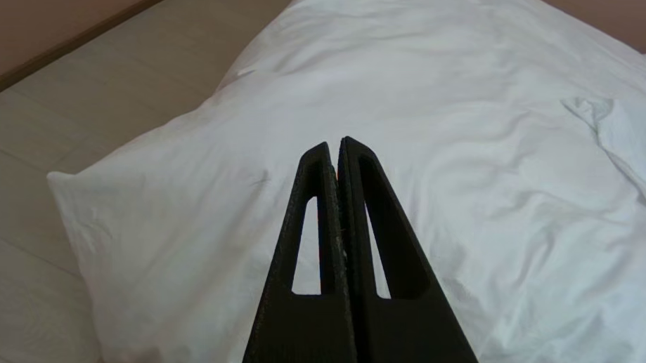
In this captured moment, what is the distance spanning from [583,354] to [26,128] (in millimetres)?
1240

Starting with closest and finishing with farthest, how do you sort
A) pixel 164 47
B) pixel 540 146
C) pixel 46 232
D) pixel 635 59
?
1. pixel 540 146
2. pixel 46 232
3. pixel 164 47
4. pixel 635 59

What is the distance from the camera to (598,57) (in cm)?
149.7

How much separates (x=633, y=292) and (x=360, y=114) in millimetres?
402

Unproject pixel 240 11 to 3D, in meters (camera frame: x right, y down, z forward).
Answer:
(-0.366, -0.755, 1.977)

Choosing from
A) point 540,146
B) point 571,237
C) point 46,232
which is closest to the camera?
point 571,237

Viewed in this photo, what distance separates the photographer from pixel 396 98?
0.659 metres

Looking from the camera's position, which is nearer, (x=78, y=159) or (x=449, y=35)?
(x=449, y=35)

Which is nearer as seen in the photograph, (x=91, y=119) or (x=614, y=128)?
(x=614, y=128)

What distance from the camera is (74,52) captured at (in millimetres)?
1366

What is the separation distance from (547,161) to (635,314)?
10.50 inches

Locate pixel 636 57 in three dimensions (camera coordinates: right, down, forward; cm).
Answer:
(123.9, -49.3, 184.5)

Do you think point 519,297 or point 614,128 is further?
point 614,128

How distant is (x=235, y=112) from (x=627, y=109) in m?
0.887

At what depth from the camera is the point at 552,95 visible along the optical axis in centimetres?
102.0

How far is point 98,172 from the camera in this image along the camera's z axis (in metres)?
0.585

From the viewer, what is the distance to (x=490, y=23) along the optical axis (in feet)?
4.170

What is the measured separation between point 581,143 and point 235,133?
2.236ft

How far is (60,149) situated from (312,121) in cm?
84.1

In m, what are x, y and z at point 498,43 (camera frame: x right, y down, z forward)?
(0.431, -0.341, 1.137)

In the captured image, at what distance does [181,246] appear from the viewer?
1.838 ft

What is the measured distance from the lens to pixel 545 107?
0.950m

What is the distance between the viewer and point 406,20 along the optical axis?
94.4cm
